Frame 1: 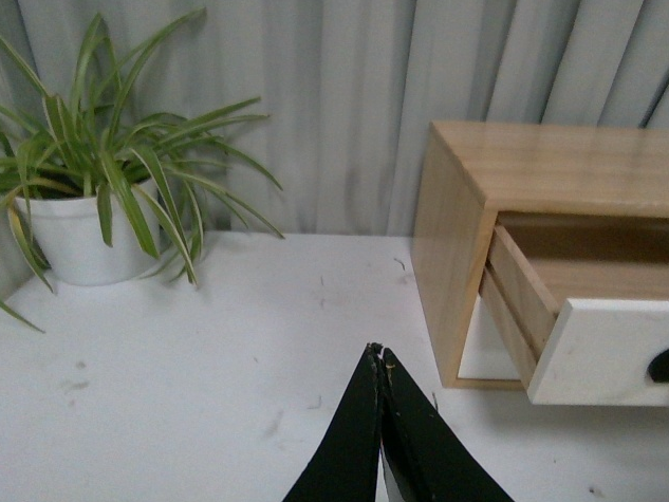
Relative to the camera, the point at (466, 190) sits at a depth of 375 mm.
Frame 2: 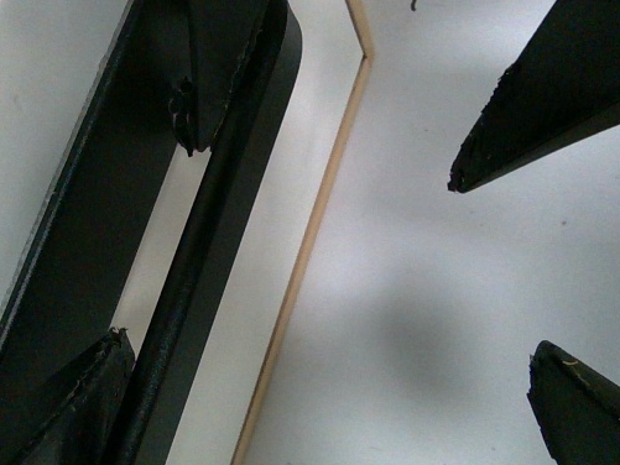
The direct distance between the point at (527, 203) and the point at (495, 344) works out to 70 mm.
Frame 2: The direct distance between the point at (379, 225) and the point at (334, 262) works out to 31 mm.
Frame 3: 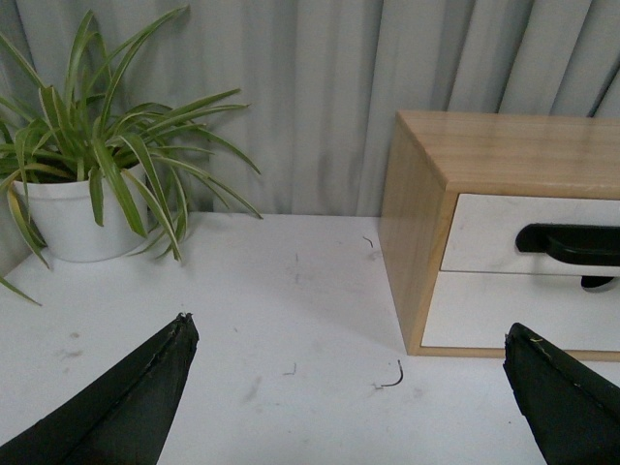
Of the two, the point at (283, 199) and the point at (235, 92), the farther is the point at (283, 199).
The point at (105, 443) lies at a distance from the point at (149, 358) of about 18 mm.
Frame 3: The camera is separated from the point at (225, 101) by 602 mm.
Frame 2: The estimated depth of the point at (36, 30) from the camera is 90 mm.
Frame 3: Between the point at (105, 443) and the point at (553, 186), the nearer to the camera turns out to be the point at (105, 443).
